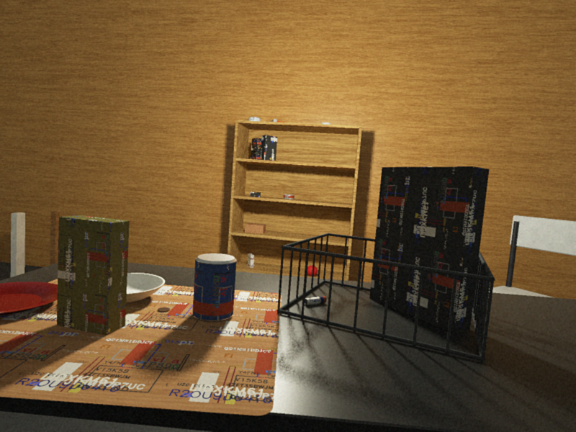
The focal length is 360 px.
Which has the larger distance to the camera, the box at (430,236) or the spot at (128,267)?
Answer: the spot at (128,267)
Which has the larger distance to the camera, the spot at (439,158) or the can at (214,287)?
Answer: the spot at (439,158)
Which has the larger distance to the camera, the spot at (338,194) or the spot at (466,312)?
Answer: the spot at (338,194)
